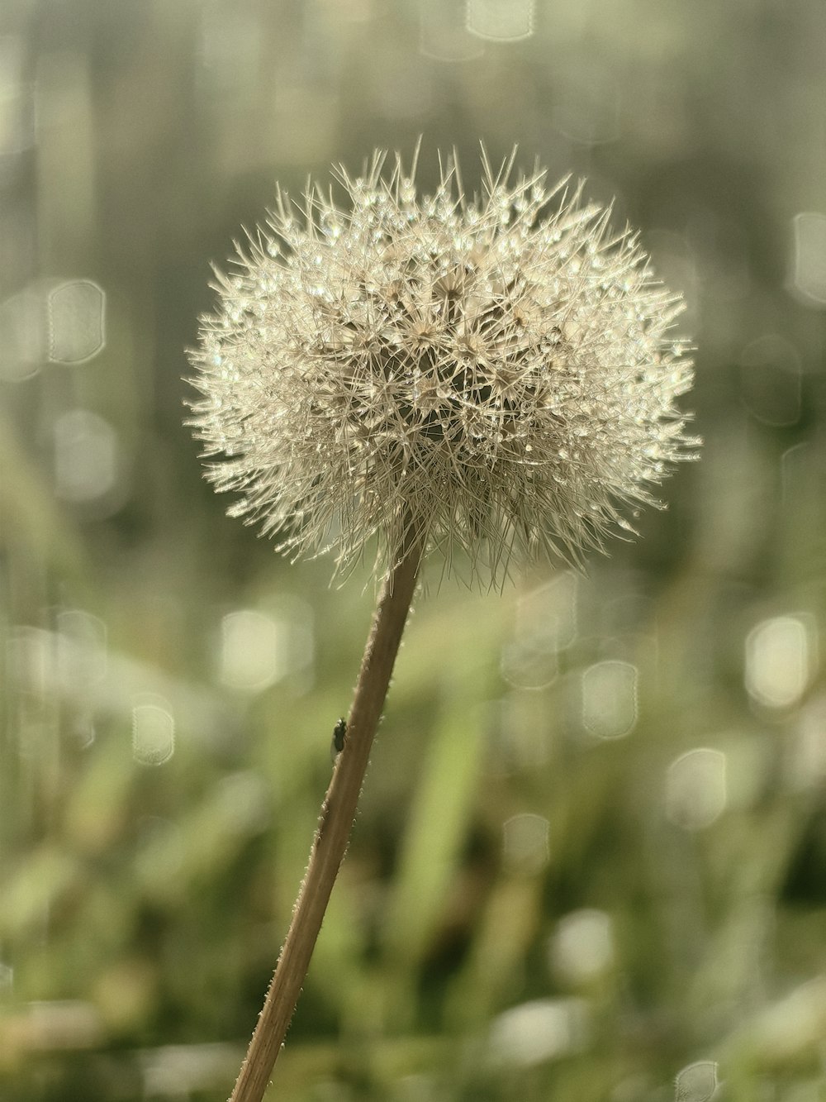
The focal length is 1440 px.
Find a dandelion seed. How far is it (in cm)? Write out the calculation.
Location: (442, 374)
Opposite edges: (195, 378), (689, 369)
Size in pixels = sqrt((689 - 195)**2 + (378 - 369)**2) = 494 px
Actual size ~ 3.9 cm
Depth = focal length * actual size / size in pixels = 1440 * 3.9 / 494 = 11.4 cm
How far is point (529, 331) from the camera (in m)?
0.112
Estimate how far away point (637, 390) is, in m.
0.115
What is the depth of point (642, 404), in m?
0.115
